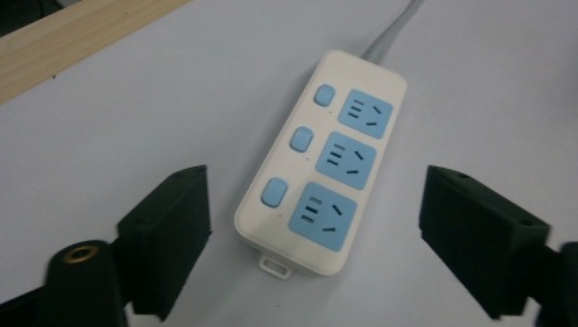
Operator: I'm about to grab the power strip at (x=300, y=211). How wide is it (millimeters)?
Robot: Maybe 69 mm.
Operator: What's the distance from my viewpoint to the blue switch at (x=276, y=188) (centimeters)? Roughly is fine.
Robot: I'd say 18 cm.
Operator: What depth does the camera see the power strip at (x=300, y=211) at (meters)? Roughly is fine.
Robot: Around 0.18 m.
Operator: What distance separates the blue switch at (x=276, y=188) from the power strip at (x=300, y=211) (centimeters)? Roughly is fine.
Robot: That's roughly 2 cm.
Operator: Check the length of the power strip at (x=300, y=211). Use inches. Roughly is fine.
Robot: I'd say 7 in.
